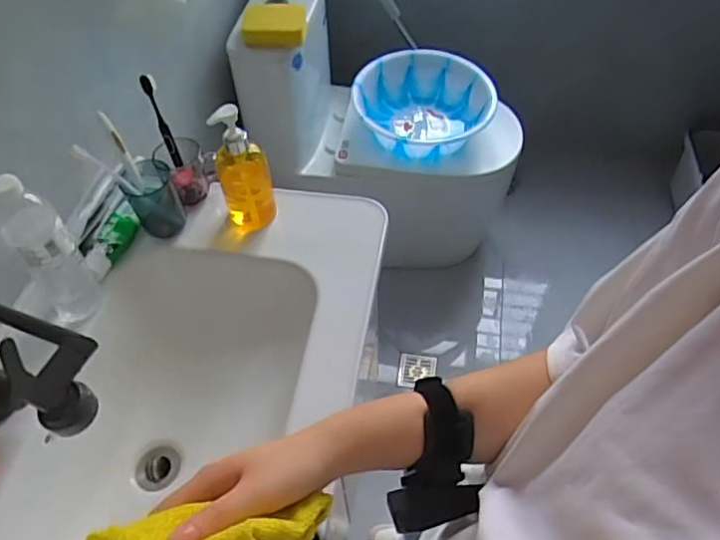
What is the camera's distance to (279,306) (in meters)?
0.813

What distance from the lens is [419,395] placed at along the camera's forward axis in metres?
0.431

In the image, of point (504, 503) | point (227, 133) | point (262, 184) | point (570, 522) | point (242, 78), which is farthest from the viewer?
point (242, 78)

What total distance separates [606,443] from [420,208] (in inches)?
46.90

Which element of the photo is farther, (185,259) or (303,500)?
(185,259)

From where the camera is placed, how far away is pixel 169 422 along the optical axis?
2.676 ft

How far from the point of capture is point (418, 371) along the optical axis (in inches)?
62.28

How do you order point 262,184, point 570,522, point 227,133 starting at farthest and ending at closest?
1. point 262,184
2. point 227,133
3. point 570,522

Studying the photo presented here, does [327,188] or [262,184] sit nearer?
[262,184]

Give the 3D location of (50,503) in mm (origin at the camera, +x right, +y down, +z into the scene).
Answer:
(-369, 278, 704)

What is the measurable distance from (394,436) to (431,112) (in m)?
1.204

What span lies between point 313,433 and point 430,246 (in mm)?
1253

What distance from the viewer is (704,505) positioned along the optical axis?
0.225 metres

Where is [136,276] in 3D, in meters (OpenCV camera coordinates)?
(-0.304, 0.009, 0.804)

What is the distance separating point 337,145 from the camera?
1.462 m

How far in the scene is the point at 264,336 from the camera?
0.824m

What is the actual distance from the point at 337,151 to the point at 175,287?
0.741 m

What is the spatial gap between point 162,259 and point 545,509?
0.645 m

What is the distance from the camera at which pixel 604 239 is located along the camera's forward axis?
1.976 m

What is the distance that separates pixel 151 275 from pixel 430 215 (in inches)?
33.04

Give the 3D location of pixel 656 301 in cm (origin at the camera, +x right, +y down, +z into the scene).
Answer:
(14.6, 1.5, 29.0)

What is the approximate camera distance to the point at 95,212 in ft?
2.813

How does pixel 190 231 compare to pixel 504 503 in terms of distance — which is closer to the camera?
pixel 504 503
